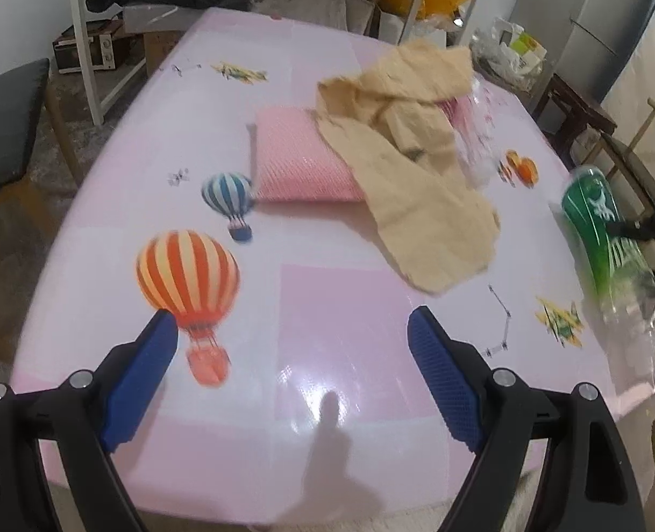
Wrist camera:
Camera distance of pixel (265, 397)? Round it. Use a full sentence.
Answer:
By my estimate, pixel (265, 397) is 6 in from the camera.
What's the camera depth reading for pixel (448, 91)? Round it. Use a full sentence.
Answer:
In camera coordinates, pixel (448, 91) has a depth of 9 in.
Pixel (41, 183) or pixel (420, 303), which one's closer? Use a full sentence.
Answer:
Pixel (420, 303) and pixel (41, 183) differ in depth, and the closer of them is pixel (420, 303).
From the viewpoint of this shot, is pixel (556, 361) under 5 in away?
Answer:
No
